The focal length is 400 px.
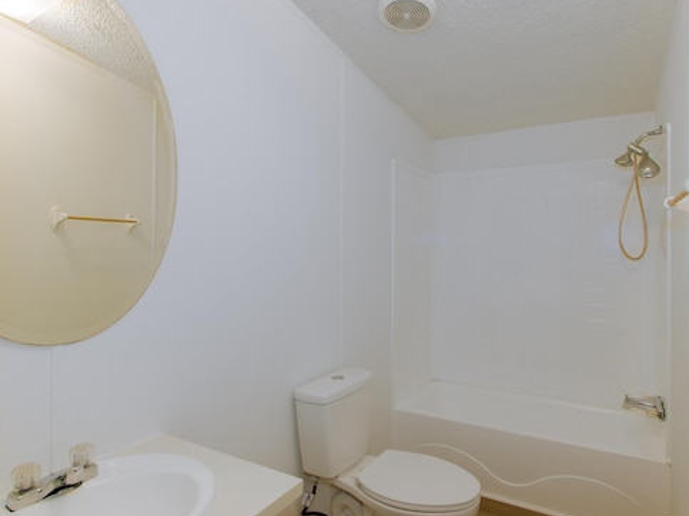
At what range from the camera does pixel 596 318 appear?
2454 millimetres

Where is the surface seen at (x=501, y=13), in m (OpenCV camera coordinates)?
(0.63, -0.97, 1.51)

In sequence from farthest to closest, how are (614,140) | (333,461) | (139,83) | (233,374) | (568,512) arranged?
1. (614,140)
2. (568,512)
3. (333,461)
4. (233,374)
5. (139,83)

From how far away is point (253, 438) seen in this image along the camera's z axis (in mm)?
1470

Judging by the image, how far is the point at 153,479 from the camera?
3.13ft

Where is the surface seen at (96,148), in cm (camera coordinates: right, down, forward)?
(-62, -28, 105)

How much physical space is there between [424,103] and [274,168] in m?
1.28

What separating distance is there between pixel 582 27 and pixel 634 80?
64 centimetres

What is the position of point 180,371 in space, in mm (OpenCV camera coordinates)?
(-467, 325, 1213)

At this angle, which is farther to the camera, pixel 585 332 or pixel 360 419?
pixel 585 332

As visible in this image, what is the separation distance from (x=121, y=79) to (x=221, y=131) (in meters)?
0.31

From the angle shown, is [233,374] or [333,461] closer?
[233,374]

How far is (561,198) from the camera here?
256 centimetres

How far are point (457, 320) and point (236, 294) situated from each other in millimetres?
1993

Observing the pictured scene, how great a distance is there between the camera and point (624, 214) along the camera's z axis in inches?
90.6

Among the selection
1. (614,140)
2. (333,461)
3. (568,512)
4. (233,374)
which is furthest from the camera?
(614,140)

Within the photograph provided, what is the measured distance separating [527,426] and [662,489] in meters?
0.75

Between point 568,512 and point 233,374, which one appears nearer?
point 233,374

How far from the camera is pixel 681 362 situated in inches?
58.6

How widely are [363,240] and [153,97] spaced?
3.97ft

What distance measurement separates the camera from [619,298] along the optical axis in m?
2.38

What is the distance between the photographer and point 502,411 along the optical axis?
261 centimetres

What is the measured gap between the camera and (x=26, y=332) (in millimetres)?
911
